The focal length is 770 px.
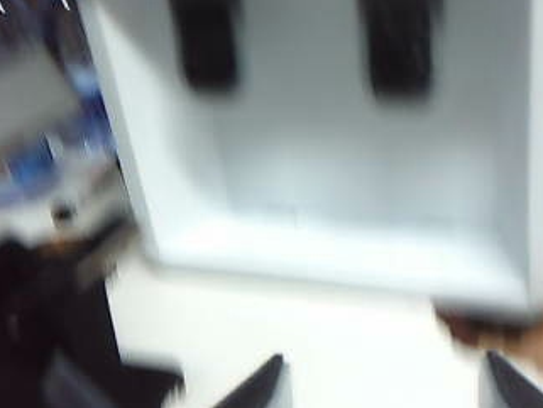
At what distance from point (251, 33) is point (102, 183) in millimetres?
255

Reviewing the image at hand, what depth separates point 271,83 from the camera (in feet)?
1.379

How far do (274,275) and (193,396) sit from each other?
87 millimetres

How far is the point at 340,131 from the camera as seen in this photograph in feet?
1.383

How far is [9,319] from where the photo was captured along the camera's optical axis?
25.8cm

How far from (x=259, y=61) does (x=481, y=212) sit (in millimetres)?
146

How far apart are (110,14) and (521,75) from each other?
21.1 centimetres

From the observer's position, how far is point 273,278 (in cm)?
45.0

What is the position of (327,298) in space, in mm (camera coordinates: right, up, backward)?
(32, -54, -439)

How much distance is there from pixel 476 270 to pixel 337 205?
0.304ft

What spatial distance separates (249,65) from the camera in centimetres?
41.7

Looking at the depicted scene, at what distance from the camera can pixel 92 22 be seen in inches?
16.07

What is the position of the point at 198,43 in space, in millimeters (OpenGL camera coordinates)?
(-37, 82, -399)

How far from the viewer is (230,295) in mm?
459

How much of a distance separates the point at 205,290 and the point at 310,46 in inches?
6.38

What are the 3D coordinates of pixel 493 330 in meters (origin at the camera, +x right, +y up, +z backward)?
(0.112, -0.065, -0.382)

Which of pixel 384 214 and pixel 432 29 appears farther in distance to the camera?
pixel 384 214

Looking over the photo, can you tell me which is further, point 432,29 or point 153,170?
point 153,170

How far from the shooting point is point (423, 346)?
0.393m

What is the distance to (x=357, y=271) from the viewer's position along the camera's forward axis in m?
0.432
